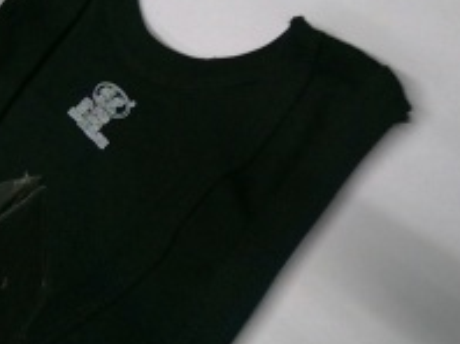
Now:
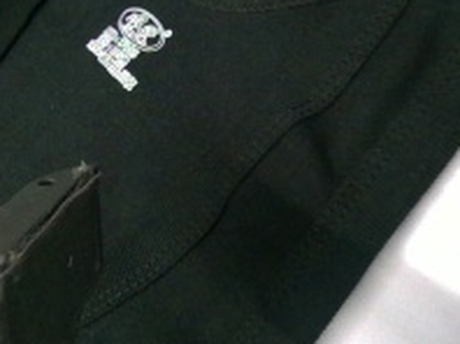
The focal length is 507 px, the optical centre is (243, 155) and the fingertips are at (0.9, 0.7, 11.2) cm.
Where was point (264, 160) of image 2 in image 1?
[202, 203]
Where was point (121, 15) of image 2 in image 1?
[96, 88]
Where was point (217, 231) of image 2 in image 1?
[168, 255]
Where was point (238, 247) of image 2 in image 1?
[183, 267]
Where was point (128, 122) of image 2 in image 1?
[102, 173]
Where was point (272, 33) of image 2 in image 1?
[209, 106]
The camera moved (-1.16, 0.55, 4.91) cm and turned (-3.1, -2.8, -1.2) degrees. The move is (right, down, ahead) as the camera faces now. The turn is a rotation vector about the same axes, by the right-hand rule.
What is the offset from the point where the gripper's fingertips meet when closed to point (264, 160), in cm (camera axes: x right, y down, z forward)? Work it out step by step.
Same point in image 1: (202, 203)
Lens distortion: small
With the camera's turn undone = (202, 203) rotated by (3.1, 2.8, 1.2) degrees = (226, 175)
Parallax in x = 226 − 264 = -38 px
Pixels from centre = 226 − 243 = -17 px
Depth = (focal length × move right − pixels from centre × move ahead) / parallax = (507 × (-1.16) − (-17) × 4.91) / (-38) = (-588.12 − (-83.47)) / (-38) = -504.65 / (-38) = 13.3 cm
Right of the camera = (x − centre x) × depth / focal length = (264 − 243) × 13.3 / 507 = 0.6 cm
Down from the camera = (y − centre y) × depth / focal length = (160 − 155) × 13.3 / 507 = 0.1 cm
Offset = (right, down, depth) − fingertips = (0.6, 0.1, 13.3) − (0.9, 0.7, 11.2) = (-0.3, -0.6, 2.1) cm
Would closing now pinch that exact spot? no
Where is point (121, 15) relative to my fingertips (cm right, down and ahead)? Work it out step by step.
Same point in image 1: (96, 88)
Lens distortion: small
With the camera's turn undone = (96, 88) rotated by (3.1, 2.8, 1.2) degrees = (123, 58)
Parallax in y = 58 − 15 = 43 px
Pixels from centre = 58 − 155 = -97 px
Depth = (focal length × move down − pixels from centre × move ahead) / parallax = (507 × 0.55 − (-97) × 4.91) / 43 = (278.85 − (-476.27)) / 43 = 755.12 / 43 = 17.6 cm
Right of the camera = (x − centre x) × depth / focal length = (121 − 243) × 17.6 / 507 = -4.2 cm
Down from the camera = (y − centre y) × depth / focal length = (15 − 155) × 17.6 / 507 = -4.9 cm
Offset = (right, down, depth) − fingertips = (-4.2, -4.9, 17.6) − (0.9, 0.7, 11.2) = (-5.1, -5.6, 6.4) cm
Would closing now pinch that exact spot? no
